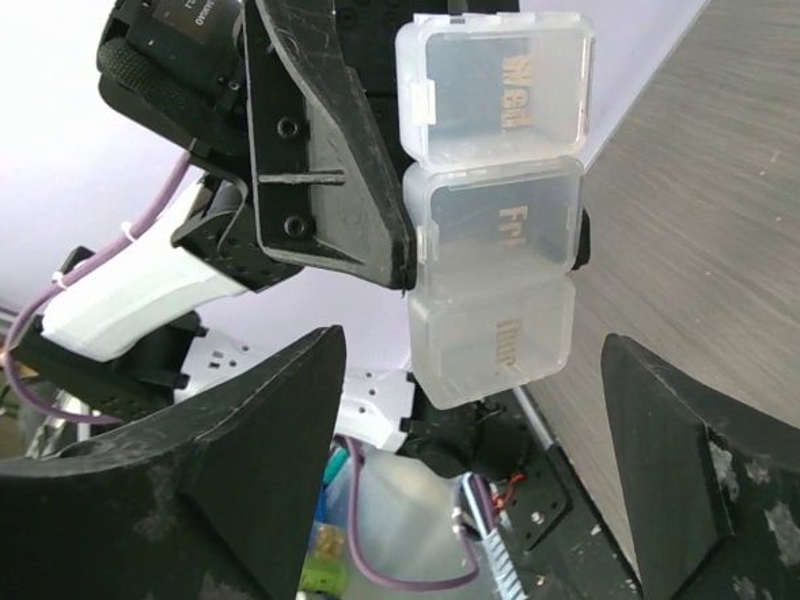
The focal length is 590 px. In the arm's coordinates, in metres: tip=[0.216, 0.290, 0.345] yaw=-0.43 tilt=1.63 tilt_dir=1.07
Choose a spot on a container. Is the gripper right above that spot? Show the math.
Container: at (495, 69)
Going straight down, the gripper lands at: (468, 342)
Error right in the picture ≈ 0.055 m
Error up in the picture ≈ 0.011 m
Picture right, in the arm's axes = (cos(yaw), sin(yaw)) = (cos(-0.43), sin(-0.43)) = (0.909, -0.417)
Picture up, in the arm's axes = (-sin(yaw), cos(yaw)) = (0.417, 0.909)
Move = error right · picture right + error up · picture up = 0.055 · (0.909, -0.417) + 0.011 · (0.417, 0.909) = (0.055, -0.013) m
Goal = tip + move = (0.216, 0.290) + (0.055, -0.013) = (0.271, 0.277) m
Length of the move = √(0.055² + (-0.013)²) = 0.057 m
Lined up (within 0.02 m)? 0.057 ≥ 0.02, so no
